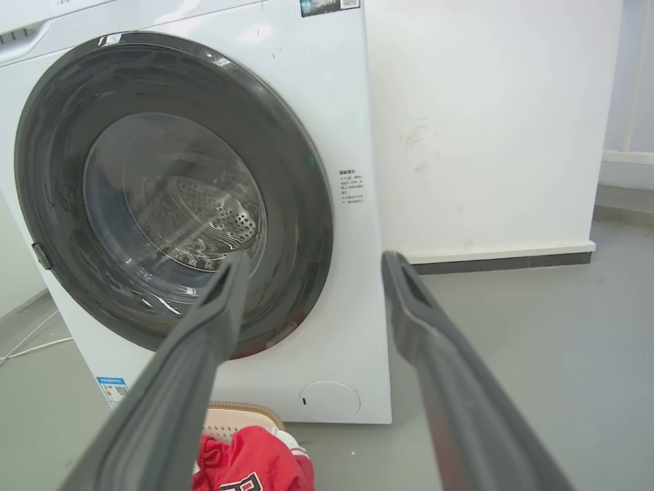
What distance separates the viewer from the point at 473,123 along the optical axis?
0.961 m

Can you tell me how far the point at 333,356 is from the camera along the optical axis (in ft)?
1.913

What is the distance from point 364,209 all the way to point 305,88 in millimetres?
170

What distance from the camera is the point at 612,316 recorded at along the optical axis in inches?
34.37

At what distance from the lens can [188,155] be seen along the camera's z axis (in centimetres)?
48.2

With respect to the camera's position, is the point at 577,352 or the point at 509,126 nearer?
the point at 577,352

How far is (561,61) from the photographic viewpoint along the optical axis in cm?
87.5

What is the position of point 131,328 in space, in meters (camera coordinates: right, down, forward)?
(-0.336, 0.142, 0.557)

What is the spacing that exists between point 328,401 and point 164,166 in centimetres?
50.1

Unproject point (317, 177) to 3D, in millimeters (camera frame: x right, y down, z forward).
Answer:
(-13, -82, 403)

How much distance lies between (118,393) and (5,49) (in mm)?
645

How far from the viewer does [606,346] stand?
31.17 inches

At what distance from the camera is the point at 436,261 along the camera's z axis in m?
1.146

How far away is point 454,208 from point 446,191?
6.2 centimetres

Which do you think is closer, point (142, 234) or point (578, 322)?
point (142, 234)

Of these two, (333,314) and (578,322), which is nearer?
(333,314)

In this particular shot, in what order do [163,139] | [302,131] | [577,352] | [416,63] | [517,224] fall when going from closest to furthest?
[302,131]
[163,139]
[577,352]
[416,63]
[517,224]

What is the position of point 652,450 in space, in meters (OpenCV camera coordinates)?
(0.556, 0.350, 0.568)

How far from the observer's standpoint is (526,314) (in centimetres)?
93.4

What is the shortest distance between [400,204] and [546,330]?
520mm

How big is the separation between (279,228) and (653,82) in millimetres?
1558

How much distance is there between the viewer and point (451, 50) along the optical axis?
2.912 feet

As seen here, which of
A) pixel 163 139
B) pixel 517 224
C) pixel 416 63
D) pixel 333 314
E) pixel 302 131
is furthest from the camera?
pixel 517 224
